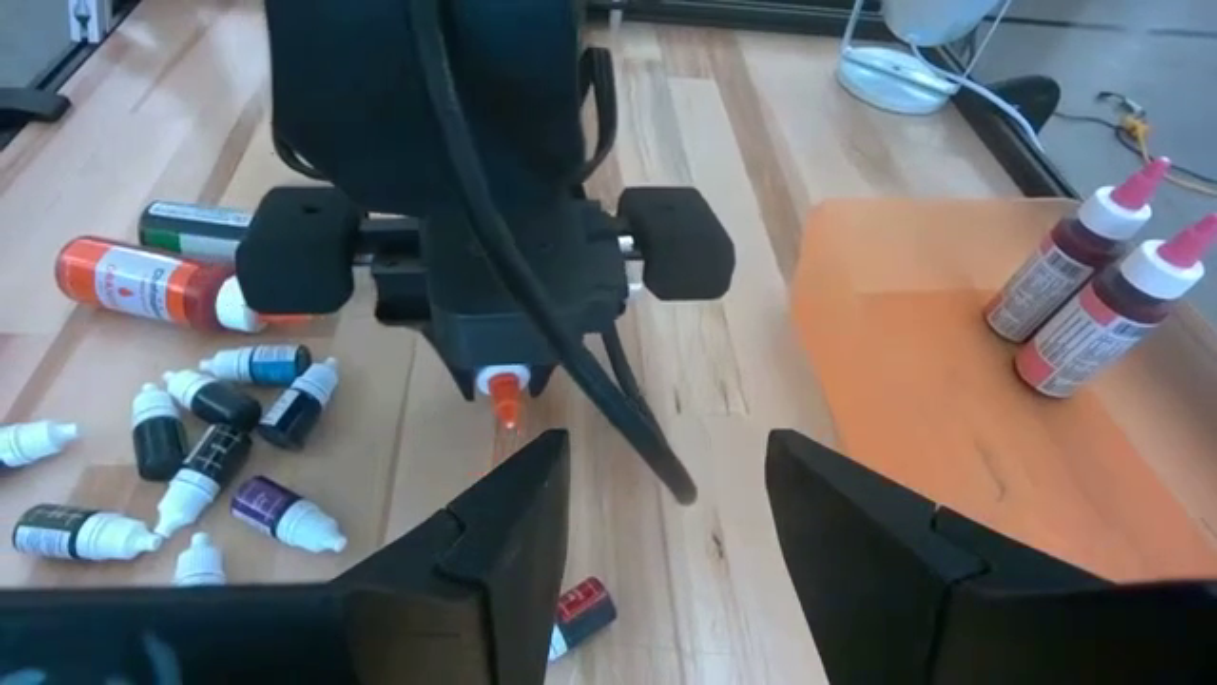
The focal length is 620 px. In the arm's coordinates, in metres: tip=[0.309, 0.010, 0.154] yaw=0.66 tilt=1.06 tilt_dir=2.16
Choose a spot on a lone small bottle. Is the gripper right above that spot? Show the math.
Lone small bottle: pixel (579, 609)
Going straight down, the gripper lands at: (581, 672)
Error right in the picture ≈ -0.003 m
Error up in the picture ≈ 0.019 m
Picture right, in the arm's axes = (cos(yaw), sin(yaw)) = (cos(0.66), sin(0.66)) = (0.790, 0.613)
Picture up, in the arm's axes = (-sin(yaw), cos(yaw)) = (-0.613, 0.790)
Move = error right × picture right + error up × picture up = -0.003 × (0.790, 0.613) + 0.019 × (-0.613, 0.790) = (-0.014, 0.013) m
New position = tip + move = (0.309, 0.010) + (-0.014, 0.013) = (0.295, 0.023) m
Distance to move = √((-0.014)² + 0.013²) = 0.019 m
Lined up (within 0.02 m)? 0.019 < 0.02, so yes
